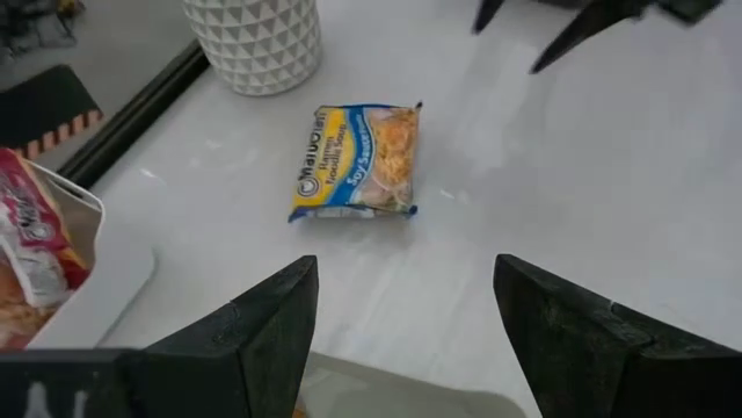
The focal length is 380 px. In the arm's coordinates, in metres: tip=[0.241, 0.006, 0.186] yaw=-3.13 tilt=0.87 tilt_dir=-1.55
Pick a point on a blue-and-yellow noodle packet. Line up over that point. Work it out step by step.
Blue-and-yellow noodle packet: pixel (354, 185)
Spot straight below the gripper: (391, 368)
Error right in the image ≈ -0.030 m
Error up in the image ≈ 0.142 m
Image right, in the arm's axes = (cos(yaw), sin(yaw)) = (cos(-3.13), sin(-3.13)) = (-1.000, -0.012)
Image up, in the arm's axes = (-sin(yaw), cos(yaw)) = (0.012, -1.000)
Move = error right × image right + error up × image up = -0.030 × (-1.000, -0.012) + 0.142 × (0.012, -1.000) = (0.032, -0.142) m
New position = tip + move = (0.241, 0.006) + (0.032, -0.142) = (0.273, -0.136) m
Distance to move = √(0.032² + (-0.142)²) = 0.146 m
Lined up before moving (within 0.02 m)? 0.146 ≥ 0.02, so no
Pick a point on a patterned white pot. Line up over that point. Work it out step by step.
Patterned white pot: pixel (259, 34)
Spot straight below the gripper: (391, 368)
Error right in the image ≈ -0.121 m
Error up in the image ≈ 0.281 m
Image right, in the arm's axes = (cos(yaw), sin(yaw)) = (cos(-3.13), sin(-3.13)) = (-1.000, -0.012)
Image up, in the arm's axes = (-sin(yaw), cos(yaw)) = (0.012, -1.000)
Move = error right × image right + error up × image up = -0.121 × (-1.000, -0.012) + 0.281 × (0.012, -1.000) = (0.124, -0.280) m
New position = tip + move = (0.241, 0.006) + (0.124, -0.280) = (0.365, -0.274) m
Distance to move = √(0.124² + (-0.280)²) = 0.306 m
Lined up before moving (within 0.02 m)? 0.306 ≥ 0.02, so no
